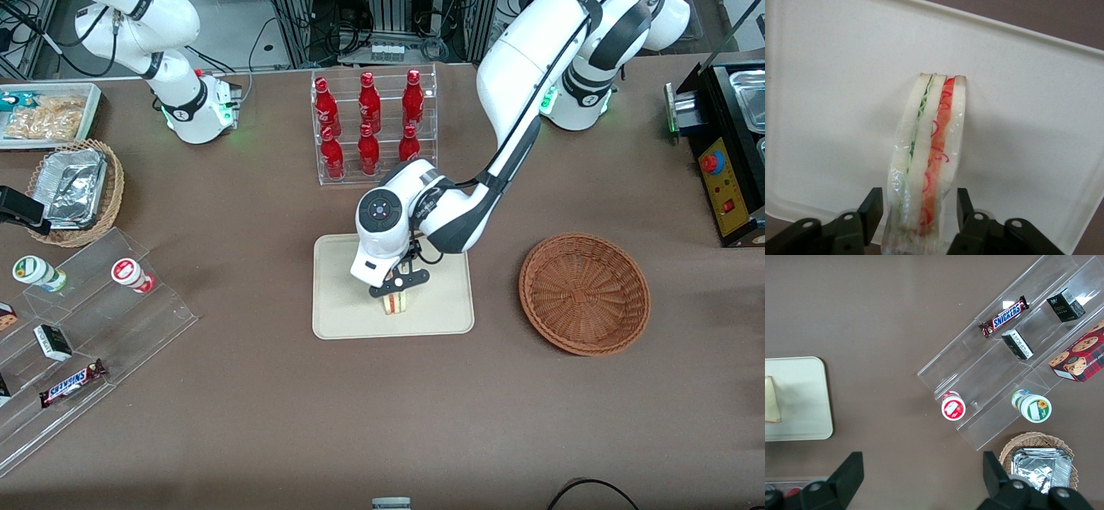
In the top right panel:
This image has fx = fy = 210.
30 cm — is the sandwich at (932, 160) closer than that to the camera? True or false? True
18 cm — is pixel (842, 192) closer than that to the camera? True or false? False
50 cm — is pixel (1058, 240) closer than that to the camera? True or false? True
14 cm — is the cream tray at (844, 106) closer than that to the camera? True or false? False
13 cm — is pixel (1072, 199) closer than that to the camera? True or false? False
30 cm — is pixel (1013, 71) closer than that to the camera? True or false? True
